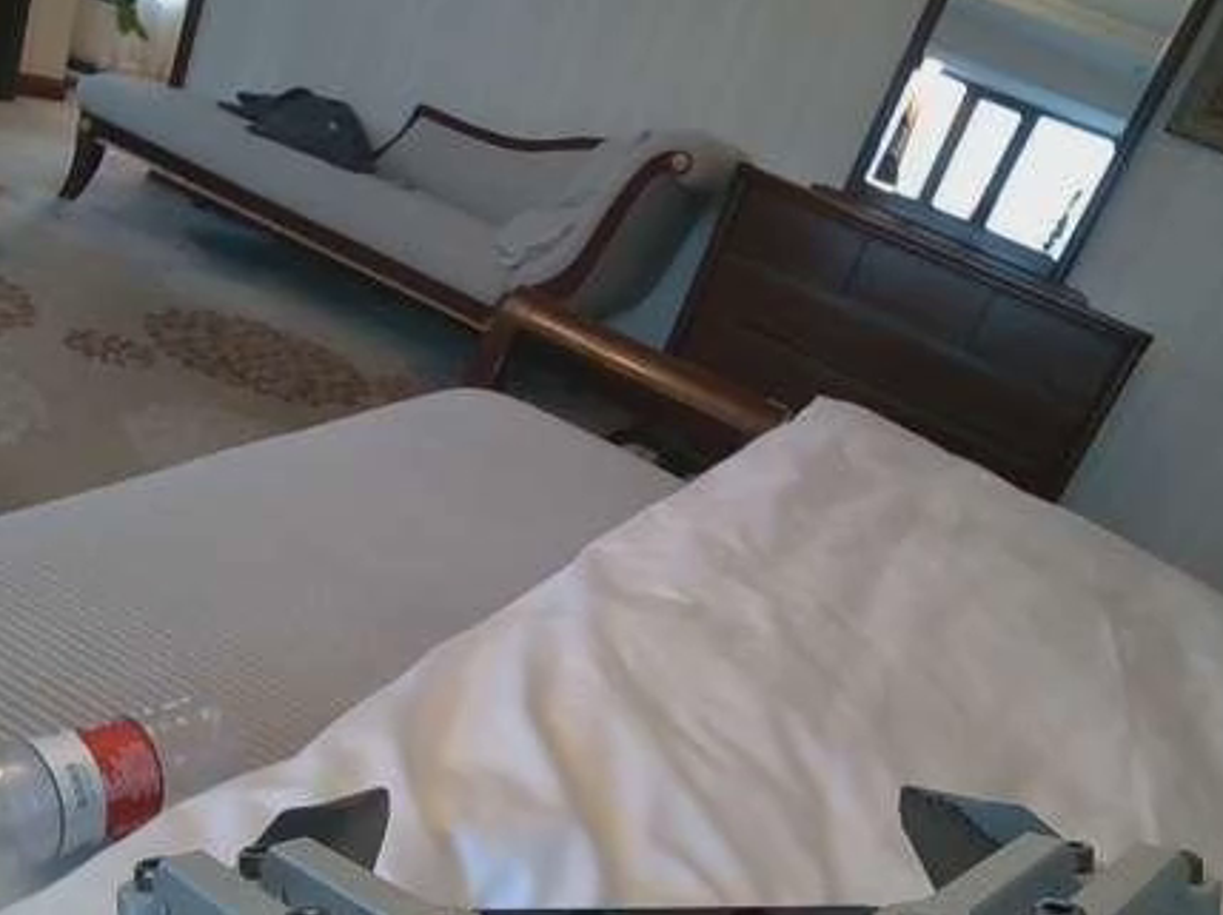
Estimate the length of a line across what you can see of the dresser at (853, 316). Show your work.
Physical size: about 107.8 cm
Endpoints: (708, 257), (1101, 419)
Size in pixels = sqrt((1101 - 708)^2 + (419 - 257)^2) = 425 px
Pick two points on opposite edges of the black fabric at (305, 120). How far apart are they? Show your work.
Physical size: about 45.7 cm
Endpoints: (236, 94), (372, 146)
Size in pixels = sqrt((372 - 236)^2 + (146 - 94)^2) = 146 px
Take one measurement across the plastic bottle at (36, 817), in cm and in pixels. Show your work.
Physical size: about 6.3 cm
Endpoints: (1, 747), (57, 859)
Size in pixels = sqrt((57 - 1)^2 + (859 - 747)^2) = 125 px
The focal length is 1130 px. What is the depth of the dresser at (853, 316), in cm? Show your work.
Distance = focal length * physical size / size in pixels = 1130 * 107.8 / 425 = 286.6 cm
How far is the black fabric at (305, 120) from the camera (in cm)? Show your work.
Distance = focal length * physical size / size in pixels = 1130 * 45.7 / 146 = 353.7 cm
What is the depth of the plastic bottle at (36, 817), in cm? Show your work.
Distance = focal length * physical size / size in pixels = 1130 * 6.3 / 125 = 57.0 cm
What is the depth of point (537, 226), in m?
3.054
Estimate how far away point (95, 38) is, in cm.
446.0
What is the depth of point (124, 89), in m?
3.196
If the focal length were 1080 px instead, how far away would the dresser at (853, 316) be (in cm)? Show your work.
Distance = focal length * physical size / size in pixels = 1080 * 107.8 / 425 = 273.9 cm
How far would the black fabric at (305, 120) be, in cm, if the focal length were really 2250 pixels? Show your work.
Distance = focal length * physical size / size in pixels = 2250 * 45.7 / 146 = 704.3 cm
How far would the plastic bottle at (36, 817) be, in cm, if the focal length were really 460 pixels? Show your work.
Distance = focal length * physical size / size in pixels = 460 * 6.3 / 125 = 23.2 cm
